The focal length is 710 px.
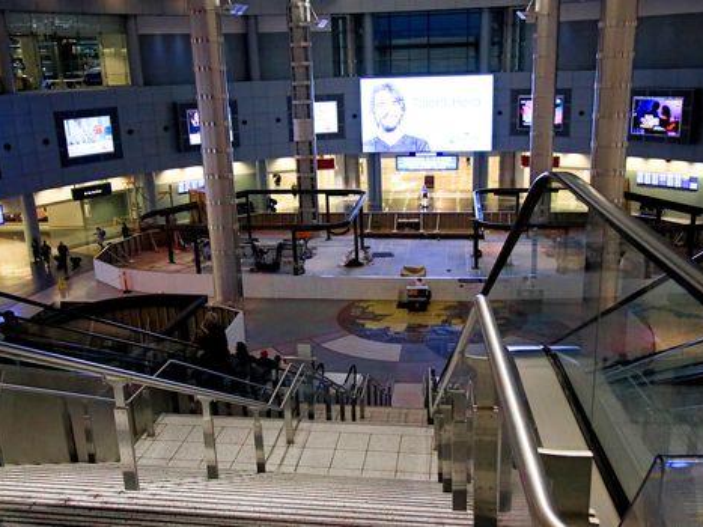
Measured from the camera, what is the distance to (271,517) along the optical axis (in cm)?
311

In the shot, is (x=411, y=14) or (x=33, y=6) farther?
(x=411, y=14)

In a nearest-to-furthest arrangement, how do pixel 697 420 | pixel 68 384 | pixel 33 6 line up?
pixel 697 420 → pixel 68 384 → pixel 33 6

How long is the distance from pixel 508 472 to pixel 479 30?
92.5 feet

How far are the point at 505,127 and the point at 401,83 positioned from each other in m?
4.44

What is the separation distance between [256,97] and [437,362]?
1727 cm

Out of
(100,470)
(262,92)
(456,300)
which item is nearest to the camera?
(100,470)

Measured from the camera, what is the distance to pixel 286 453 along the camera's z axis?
6.65 metres

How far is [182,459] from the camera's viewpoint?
576 centimetres

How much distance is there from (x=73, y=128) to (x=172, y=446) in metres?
20.7

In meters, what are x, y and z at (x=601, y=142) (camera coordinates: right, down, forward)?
(4.90, -2.38, 13.77)

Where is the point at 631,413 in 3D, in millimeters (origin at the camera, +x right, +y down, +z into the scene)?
(1020, 546, 2554)

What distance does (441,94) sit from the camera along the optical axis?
27.8 meters

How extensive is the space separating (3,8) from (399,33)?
14506mm

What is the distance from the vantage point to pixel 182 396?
8458 mm

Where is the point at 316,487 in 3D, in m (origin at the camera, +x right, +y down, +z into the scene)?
(-0.22, 1.40, 4.44)

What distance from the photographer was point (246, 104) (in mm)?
28158

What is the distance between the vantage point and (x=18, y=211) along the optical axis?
26.5 metres

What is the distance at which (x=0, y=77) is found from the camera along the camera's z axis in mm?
23003

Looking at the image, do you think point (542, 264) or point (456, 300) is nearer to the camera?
point (542, 264)

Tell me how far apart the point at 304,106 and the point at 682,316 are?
20.6 meters

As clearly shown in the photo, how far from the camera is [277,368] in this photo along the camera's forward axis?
9559 mm

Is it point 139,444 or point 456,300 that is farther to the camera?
point 456,300
